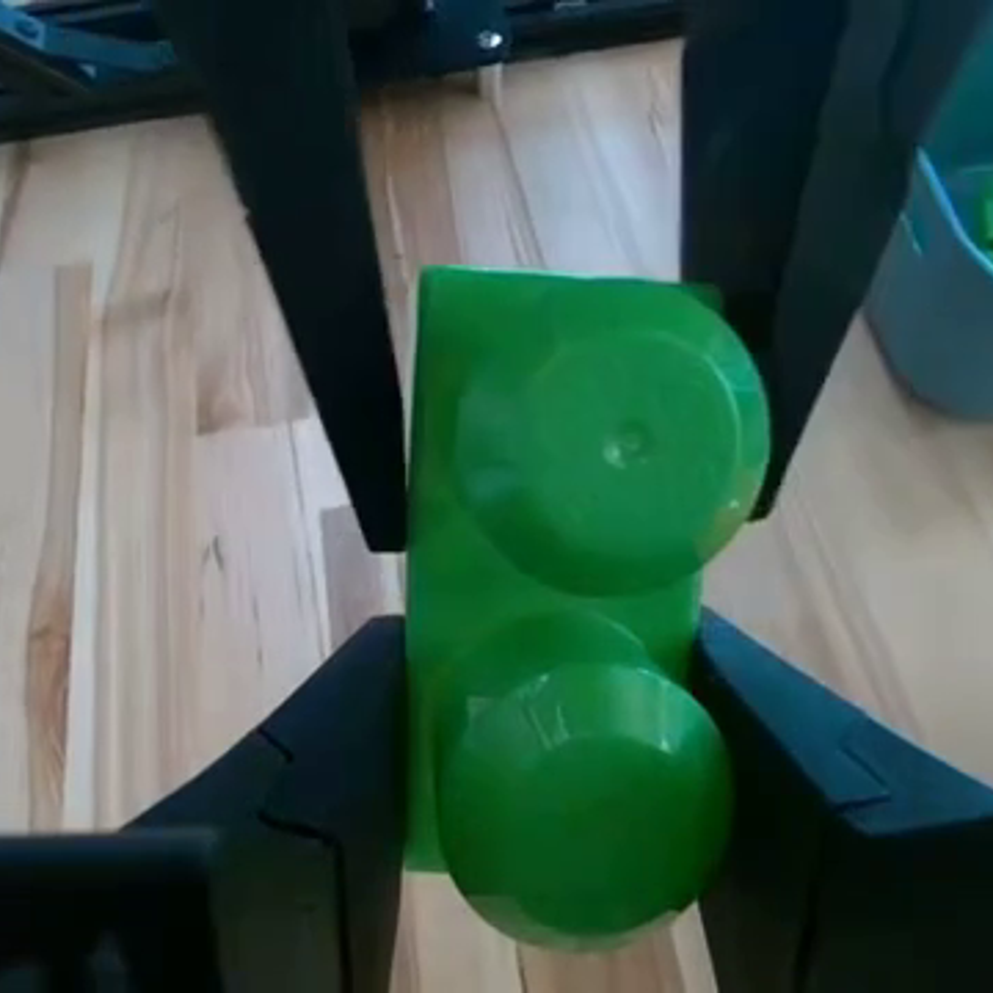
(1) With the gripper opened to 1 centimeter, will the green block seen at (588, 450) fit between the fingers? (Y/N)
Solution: N.
